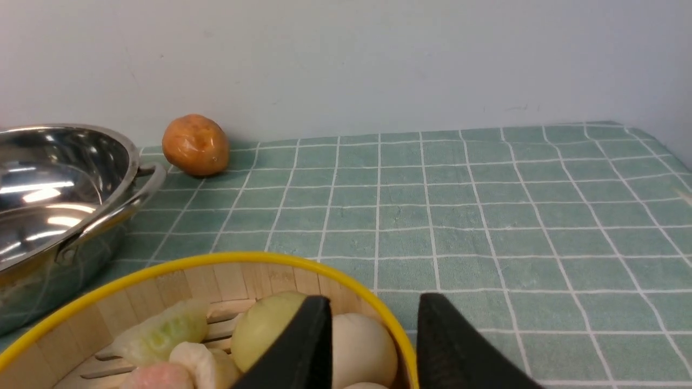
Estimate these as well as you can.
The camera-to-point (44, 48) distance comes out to 0.52 metres.
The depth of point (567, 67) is 0.49 metres.
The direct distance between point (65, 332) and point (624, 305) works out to 0.33 metres.
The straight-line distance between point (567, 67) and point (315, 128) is 0.27 metres.
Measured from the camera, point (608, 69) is 0.49 metres away.
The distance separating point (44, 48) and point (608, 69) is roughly 0.58 metres.
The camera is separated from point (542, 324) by 0.31 metres.
